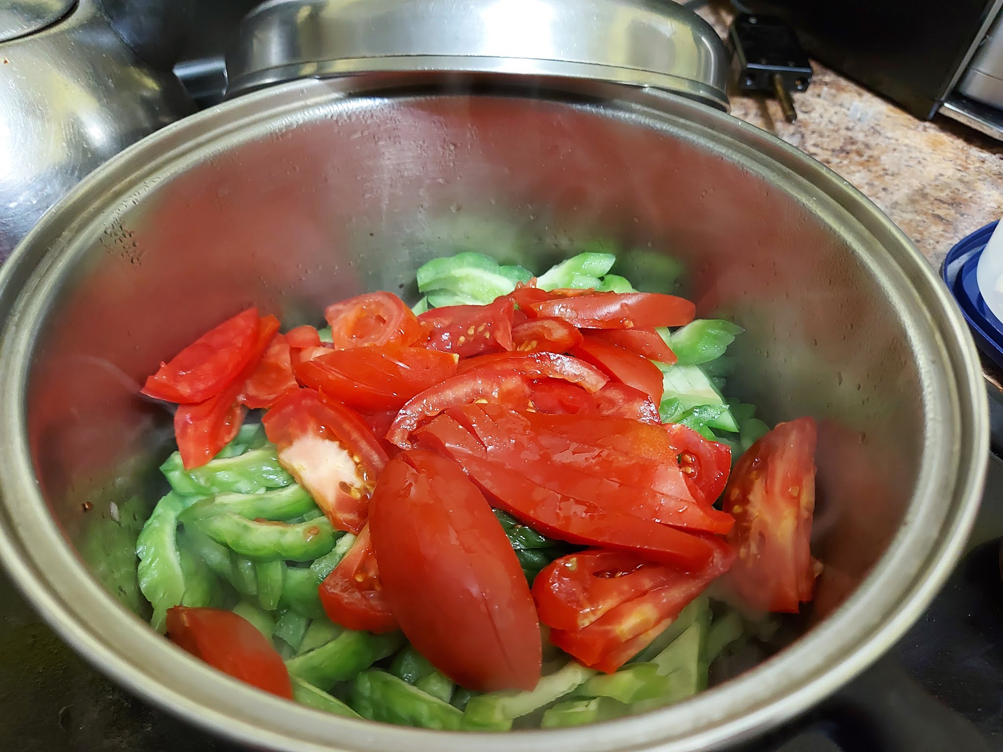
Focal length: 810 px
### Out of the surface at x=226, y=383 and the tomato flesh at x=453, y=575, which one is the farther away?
the surface at x=226, y=383

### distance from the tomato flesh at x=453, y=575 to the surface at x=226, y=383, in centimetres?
9.8 cm

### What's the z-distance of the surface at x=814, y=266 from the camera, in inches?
Approximately 8.1 in.

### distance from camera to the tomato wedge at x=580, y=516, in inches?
About 7.0 in from the camera.

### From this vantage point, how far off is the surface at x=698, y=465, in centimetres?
The depth is 20.4 cm.

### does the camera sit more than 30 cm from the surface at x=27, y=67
no

